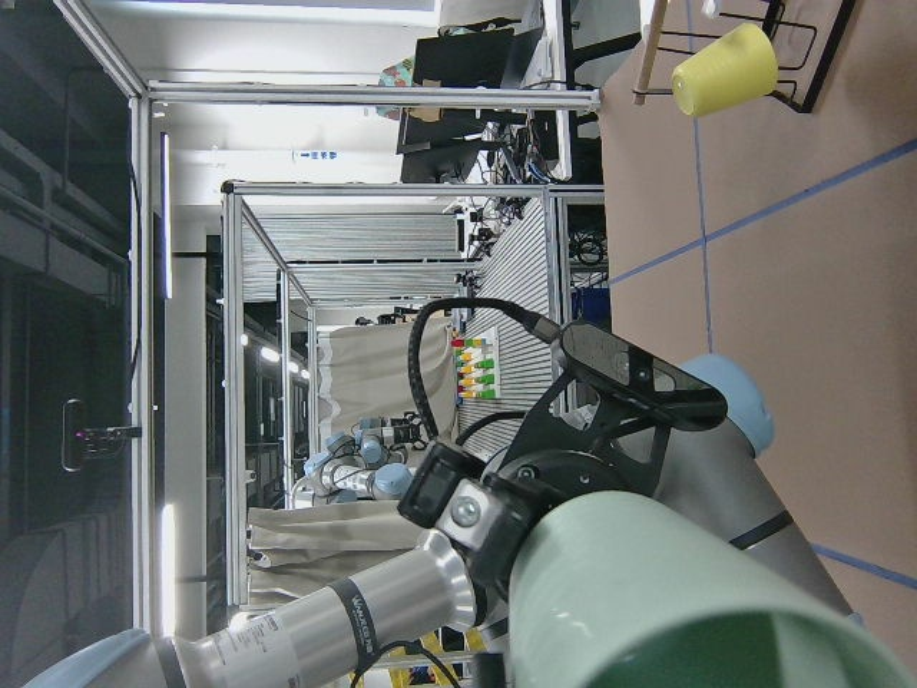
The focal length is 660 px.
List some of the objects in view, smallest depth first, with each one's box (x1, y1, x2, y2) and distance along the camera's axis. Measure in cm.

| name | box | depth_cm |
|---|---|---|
| yellow cup | [672, 23, 778, 116] | 66.0 |
| black wire rack | [633, 0, 857, 113] | 78.2 |
| aluminum frame | [54, 0, 148, 99] | 121.2 |
| aluminum frame | [129, 97, 159, 632] | 126.6 |
| aluminum frame | [149, 80, 600, 112] | 127.6 |
| beige curtain | [249, 502, 421, 606] | 182.4 |
| aluminum frame | [224, 182, 603, 605] | 190.3 |
| aluminum frame | [546, 189, 605, 411] | 199.7 |

